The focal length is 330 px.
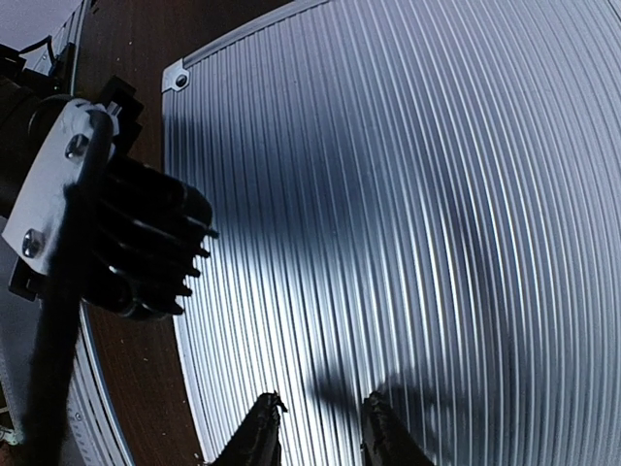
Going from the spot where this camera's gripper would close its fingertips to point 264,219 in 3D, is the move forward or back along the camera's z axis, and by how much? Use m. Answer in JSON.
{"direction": "forward", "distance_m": 0.018}

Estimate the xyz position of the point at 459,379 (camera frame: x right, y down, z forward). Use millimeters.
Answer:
(41, 42, 82)

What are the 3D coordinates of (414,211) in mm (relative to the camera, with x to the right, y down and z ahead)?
(29, -6, 93)

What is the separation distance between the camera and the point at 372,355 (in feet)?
0.30

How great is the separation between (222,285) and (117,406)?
9.51 inches

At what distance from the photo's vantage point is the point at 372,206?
98 mm

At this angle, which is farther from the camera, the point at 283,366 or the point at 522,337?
the point at 283,366

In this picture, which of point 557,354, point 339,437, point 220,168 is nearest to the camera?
point 557,354

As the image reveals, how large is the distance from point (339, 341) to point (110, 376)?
26.4 cm

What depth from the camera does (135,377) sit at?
0.23 m

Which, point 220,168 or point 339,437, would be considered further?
point 220,168

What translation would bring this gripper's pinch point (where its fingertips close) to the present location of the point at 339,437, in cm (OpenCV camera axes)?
(0.6, 1.3, 0.1)

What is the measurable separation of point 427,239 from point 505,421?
0.06m

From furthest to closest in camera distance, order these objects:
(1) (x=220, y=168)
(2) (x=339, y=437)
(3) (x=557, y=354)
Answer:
1. (1) (x=220, y=168)
2. (2) (x=339, y=437)
3. (3) (x=557, y=354)

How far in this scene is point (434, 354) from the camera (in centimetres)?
8.5

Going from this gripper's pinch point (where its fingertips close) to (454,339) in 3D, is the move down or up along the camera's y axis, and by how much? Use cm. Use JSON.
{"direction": "up", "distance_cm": 2.4}

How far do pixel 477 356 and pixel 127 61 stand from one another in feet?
1.17

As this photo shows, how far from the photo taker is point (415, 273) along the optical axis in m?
0.09

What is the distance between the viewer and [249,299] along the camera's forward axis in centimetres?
10.9

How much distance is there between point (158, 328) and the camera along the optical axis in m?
0.21

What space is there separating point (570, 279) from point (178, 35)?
306 millimetres

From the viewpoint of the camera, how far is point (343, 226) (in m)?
0.10

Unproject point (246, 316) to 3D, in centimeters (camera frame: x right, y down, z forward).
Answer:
(-2.3, 3.0, 10.9)

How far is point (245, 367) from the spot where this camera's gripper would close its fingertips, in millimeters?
31

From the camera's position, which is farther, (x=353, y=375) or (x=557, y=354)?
(x=353, y=375)

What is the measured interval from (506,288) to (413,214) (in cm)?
3.5

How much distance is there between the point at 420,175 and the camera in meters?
0.09
